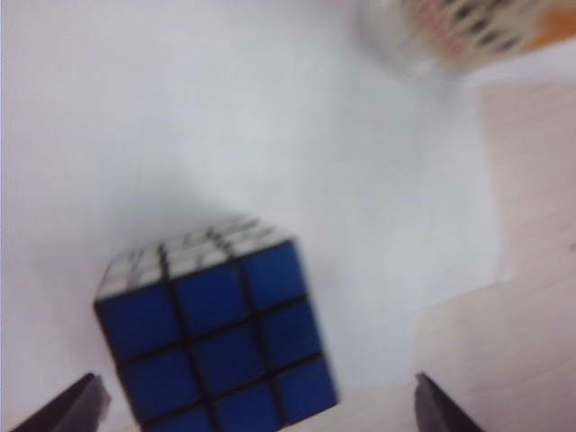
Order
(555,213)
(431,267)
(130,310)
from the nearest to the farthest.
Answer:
(130,310) < (431,267) < (555,213)

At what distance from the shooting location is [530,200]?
0.729ft

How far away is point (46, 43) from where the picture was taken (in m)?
0.142

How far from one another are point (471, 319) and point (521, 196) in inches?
2.80

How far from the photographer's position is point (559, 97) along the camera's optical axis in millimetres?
221

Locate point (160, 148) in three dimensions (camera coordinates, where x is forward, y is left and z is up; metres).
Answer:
(0.158, 0.052, 0.026)

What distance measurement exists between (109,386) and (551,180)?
239 millimetres

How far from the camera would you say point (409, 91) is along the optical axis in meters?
0.191

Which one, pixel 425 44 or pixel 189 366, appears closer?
pixel 189 366

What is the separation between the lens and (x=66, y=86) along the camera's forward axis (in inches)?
5.72

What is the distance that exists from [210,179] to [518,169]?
0.162 meters

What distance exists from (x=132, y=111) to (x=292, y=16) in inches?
2.96

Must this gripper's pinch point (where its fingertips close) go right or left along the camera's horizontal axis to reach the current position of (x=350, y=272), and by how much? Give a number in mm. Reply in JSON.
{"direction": "right", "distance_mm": 35}

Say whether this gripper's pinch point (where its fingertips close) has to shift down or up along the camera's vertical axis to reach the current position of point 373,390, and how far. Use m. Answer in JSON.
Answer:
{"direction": "down", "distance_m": 0.047}

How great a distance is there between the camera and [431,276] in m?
0.206

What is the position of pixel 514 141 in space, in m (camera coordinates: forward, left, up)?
(0.214, -0.114, 0.039)

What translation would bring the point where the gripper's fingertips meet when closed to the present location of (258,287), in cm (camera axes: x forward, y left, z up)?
(2.2, 0.1, 1.8)

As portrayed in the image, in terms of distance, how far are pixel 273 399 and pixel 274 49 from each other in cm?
13.2

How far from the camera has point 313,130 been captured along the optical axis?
0.582 ft

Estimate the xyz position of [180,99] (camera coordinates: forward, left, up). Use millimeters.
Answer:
(158, 44, 45)

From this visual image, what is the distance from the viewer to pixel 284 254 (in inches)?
4.65

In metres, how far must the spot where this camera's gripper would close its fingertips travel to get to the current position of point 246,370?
0.024

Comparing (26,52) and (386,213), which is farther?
(386,213)

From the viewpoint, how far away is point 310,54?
0.568 feet

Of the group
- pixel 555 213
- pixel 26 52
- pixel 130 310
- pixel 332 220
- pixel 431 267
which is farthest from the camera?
pixel 555 213

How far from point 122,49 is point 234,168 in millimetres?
59

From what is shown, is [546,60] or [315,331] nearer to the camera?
[315,331]
